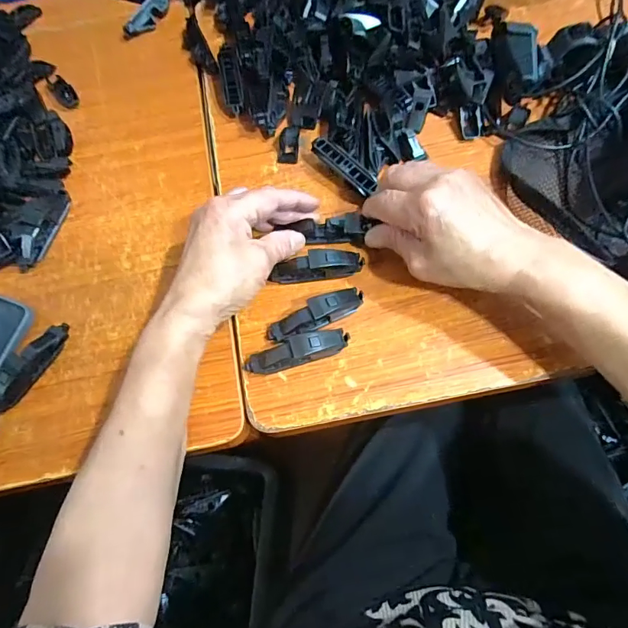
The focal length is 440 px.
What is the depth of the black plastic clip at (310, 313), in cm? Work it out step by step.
Edge pixels: (266, 333), (363, 294)
Actual span ≈ 8.3 cm
Span in pixels = √((363 - 266)² + (333 - 294)²) = 105 px
Depth = focal length · actual span / span in pixels = 440 · 8.3 / 105 = 34.8 cm
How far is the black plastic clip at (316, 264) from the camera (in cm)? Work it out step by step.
Edge pixels: (270, 273), (364, 262)
Actual span ≈ 7.8 cm
Span in pixels = √((364 - 270)² + (273 - 262)²) = 95 px
Depth = focal length · actual span / span in pixels = 440 · 7.8 / 95 = 36.1 cm
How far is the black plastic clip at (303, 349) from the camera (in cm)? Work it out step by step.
Edge pixels: (243, 367), (348, 334)
Actual span ≈ 8.4 cm
Span in pixels = √((348 - 243)² + (367 - 334)²) = 110 px
Depth = focal length · actual span / span in pixels = 440 · 8.4 / 110 = 33.6 cm
